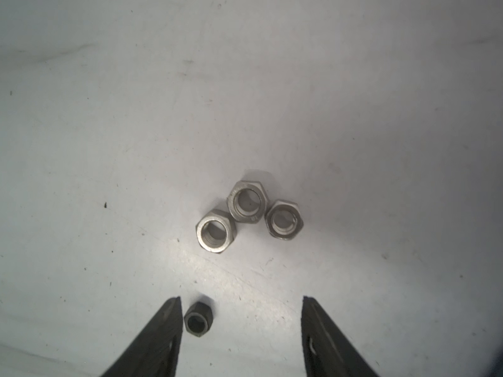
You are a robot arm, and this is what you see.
### Does the direction the gripper faces take it within 31 mm of the black nut near <199, 317>? (yes/no)
no

### Does the direction the gripper faces take it within 40 mm of the small silver nut near <248, 198>? (yes/no)
yes

### What's the approach-axis offset to the small silver nut near <248, 198> from the fingertips (millimetres)? A rough figure will do.
58 mm ahead.

### Report the depth value at the black nut near <199, 317>. Measure in millimetres. A rough figure will do.
Close to 148 mm.

